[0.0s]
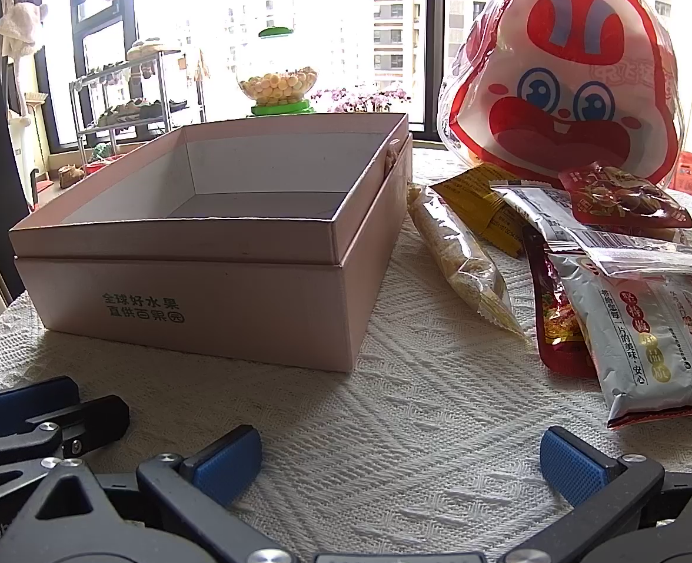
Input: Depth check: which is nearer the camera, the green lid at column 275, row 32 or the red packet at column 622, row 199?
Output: The red packet is in front.
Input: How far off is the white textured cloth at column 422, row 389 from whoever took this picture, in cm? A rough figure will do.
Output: Depth: 17 cm.
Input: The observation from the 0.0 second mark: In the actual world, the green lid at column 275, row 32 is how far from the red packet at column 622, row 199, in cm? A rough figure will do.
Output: ~35 cm
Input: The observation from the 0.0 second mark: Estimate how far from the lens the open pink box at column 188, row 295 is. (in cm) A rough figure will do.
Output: Around 18 cm.
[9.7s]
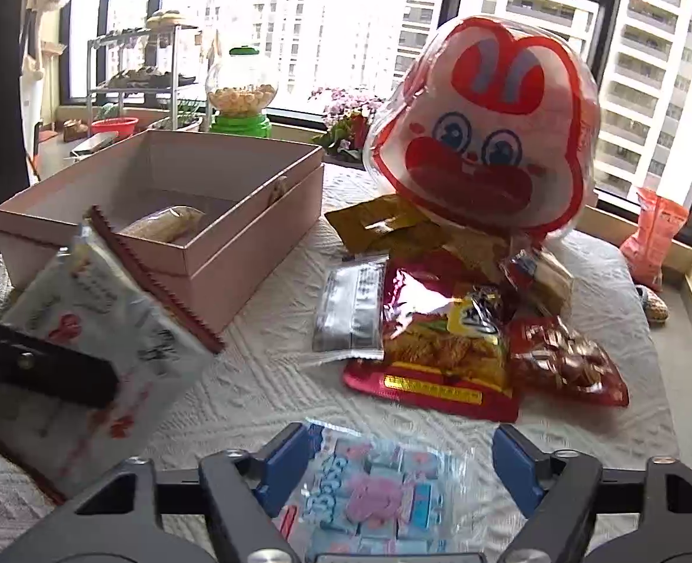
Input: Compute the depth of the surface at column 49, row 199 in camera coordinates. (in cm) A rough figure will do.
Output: Looks like 30 cm.
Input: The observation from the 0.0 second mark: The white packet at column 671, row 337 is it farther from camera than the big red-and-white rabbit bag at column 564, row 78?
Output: No
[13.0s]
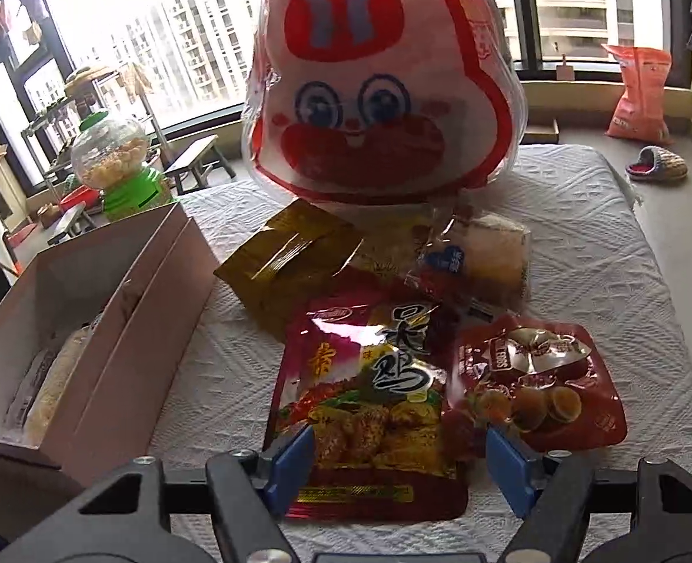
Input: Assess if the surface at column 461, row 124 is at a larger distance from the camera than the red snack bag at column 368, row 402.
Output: Yes
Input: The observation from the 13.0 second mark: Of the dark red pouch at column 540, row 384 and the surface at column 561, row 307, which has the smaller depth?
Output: I'd say the dark red pouch at column 540, row 384.
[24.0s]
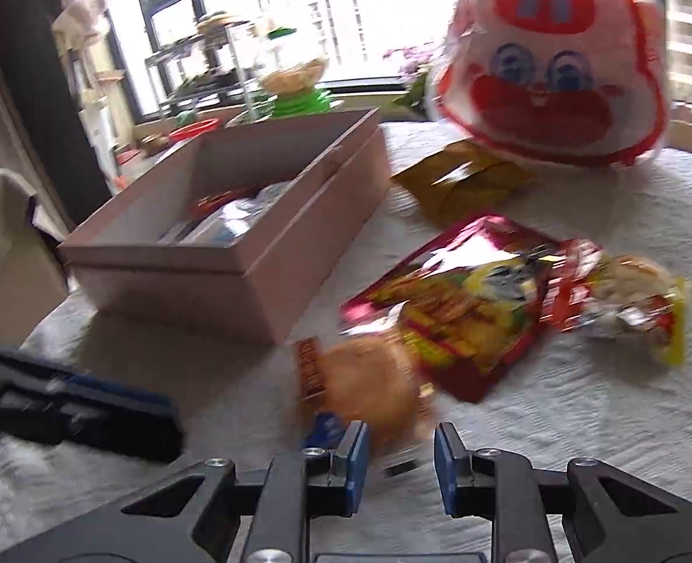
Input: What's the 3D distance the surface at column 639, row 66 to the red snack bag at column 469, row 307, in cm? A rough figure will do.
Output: roughly 25 cm
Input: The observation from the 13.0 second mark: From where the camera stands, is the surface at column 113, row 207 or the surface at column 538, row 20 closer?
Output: the surface at column 113, row 207
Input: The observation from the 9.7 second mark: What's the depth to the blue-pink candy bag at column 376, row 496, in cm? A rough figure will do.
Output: The depth is 16 cm.
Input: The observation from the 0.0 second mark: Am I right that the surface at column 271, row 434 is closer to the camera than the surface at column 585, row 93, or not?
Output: Yes
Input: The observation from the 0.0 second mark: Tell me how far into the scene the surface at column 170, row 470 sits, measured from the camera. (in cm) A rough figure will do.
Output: Approximately 8 cm.
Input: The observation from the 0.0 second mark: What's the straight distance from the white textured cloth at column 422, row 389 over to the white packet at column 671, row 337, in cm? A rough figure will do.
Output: Roughly 11 cm.
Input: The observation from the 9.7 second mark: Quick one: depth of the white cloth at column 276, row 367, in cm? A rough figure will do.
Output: It's roughly 24 cm from the lens.
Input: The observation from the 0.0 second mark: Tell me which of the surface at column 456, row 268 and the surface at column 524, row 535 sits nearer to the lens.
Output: The surface at column 524, row 535 is nearer the lens.
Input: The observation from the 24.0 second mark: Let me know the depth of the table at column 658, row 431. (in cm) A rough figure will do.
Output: Maybe 14 cm.
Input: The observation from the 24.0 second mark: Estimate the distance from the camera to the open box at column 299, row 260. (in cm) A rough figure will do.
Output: Roughly 25 cm from the viewpoint.
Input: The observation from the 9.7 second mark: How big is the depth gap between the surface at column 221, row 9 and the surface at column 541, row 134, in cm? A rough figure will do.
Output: About 189 cm.
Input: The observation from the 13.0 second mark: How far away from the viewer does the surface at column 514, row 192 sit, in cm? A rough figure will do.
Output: I'd estimate 31 cm.
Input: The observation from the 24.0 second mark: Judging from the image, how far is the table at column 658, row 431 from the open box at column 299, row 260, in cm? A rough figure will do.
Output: About 20 cm apart.
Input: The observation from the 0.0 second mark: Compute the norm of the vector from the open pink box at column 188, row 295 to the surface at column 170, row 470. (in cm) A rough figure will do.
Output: approx 10 cm
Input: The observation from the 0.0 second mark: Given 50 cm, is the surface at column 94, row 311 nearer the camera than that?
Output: Yes
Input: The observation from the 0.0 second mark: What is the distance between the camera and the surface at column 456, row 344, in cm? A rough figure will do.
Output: I'd say 19 cm.
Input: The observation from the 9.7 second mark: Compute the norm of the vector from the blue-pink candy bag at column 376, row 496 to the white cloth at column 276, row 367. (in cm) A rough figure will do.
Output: That's roughly 10 cm.
